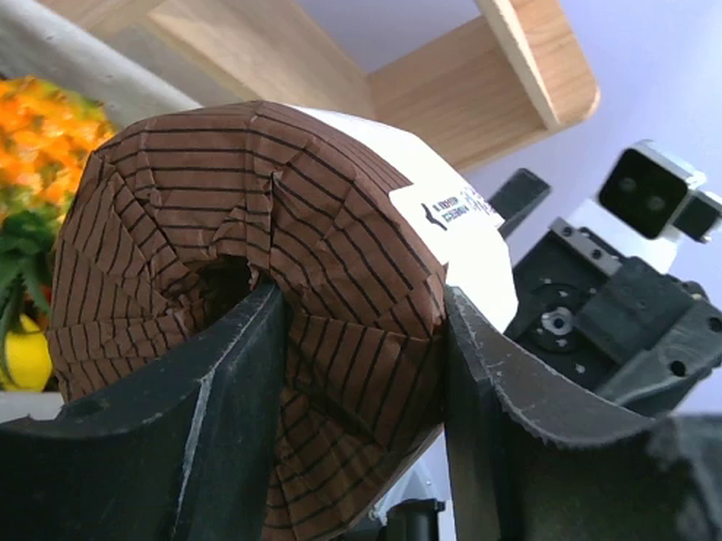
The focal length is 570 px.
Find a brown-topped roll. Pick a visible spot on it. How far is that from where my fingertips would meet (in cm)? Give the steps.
Where the fingertips would meet: at (362, 288), depth ≈ 14.8 cm
Brown-topped roll: at (200, 193), depth ≈ 13.6 cm
Ahead = object depth − fingertip depth = 13.6 − 14.8 = -1.2 cm
Right of the fingertips ≈ -3.8 cm
Down from the fingertips ≈ -2.5 cm
Total distance = √(ahead² + right² + down²) = √((-1.2)² + (-3.8)² + (-2.5)²) = 4.7 cm
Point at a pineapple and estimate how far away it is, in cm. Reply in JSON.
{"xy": [15, 139], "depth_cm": 30.1}
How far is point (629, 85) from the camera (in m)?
0.80
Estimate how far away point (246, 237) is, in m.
0.13
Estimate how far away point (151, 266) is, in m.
0.14
